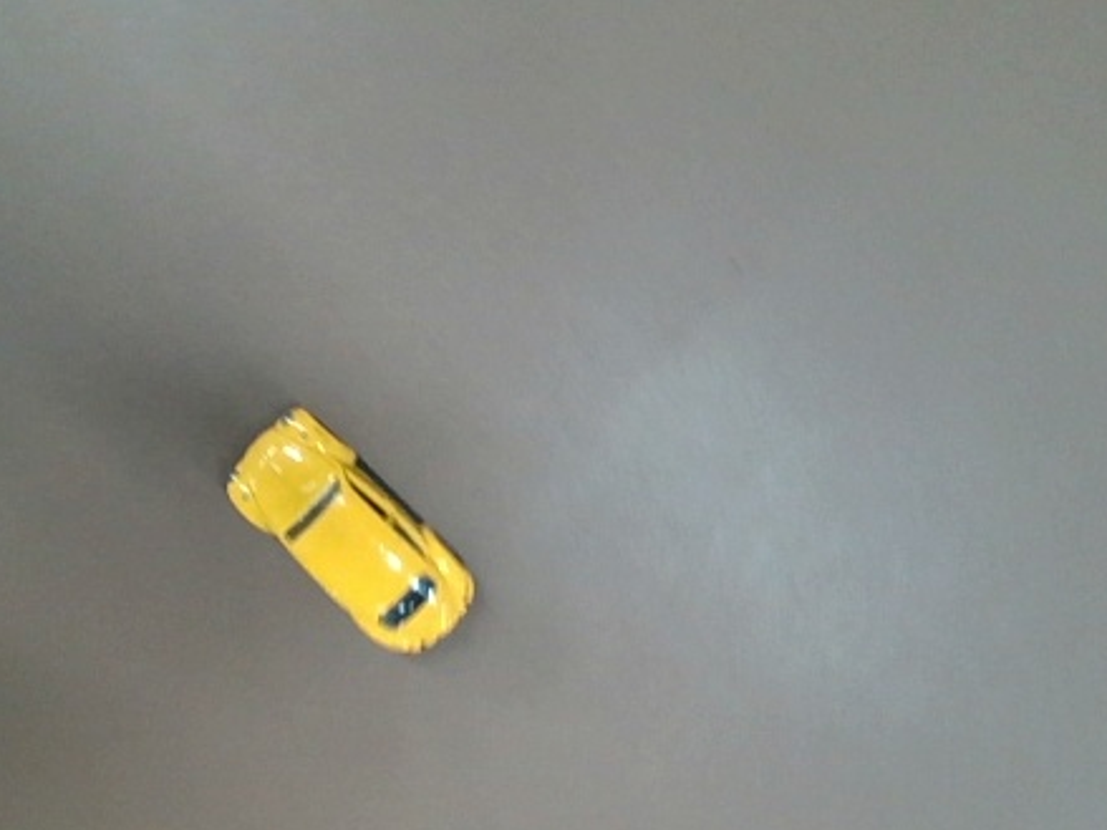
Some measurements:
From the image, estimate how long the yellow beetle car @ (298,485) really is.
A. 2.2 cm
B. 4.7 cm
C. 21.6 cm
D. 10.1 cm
D. 10.1 cm
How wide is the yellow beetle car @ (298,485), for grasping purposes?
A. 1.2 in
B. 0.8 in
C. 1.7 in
C. 1.7 in
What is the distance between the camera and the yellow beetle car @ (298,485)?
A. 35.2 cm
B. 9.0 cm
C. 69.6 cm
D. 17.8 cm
A. 35.2 cm
